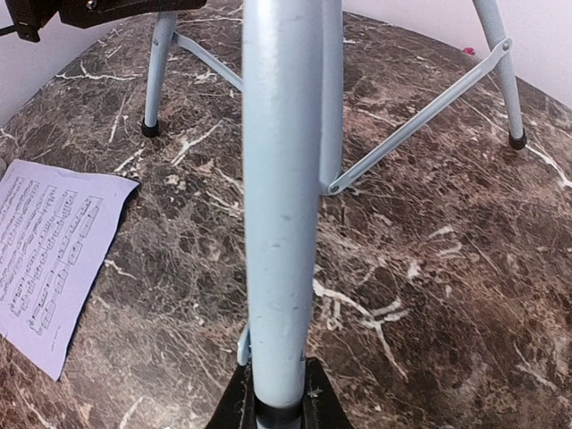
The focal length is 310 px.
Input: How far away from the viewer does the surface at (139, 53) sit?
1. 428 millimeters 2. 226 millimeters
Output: 1
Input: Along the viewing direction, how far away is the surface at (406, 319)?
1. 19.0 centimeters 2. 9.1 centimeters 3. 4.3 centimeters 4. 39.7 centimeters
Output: 1
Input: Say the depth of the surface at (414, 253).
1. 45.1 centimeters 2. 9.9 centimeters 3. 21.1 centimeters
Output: 3
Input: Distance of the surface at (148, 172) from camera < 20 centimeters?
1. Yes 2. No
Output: 2
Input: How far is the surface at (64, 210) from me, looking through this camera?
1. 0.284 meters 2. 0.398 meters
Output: 1
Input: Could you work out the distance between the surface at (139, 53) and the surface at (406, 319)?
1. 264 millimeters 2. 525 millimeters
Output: 2
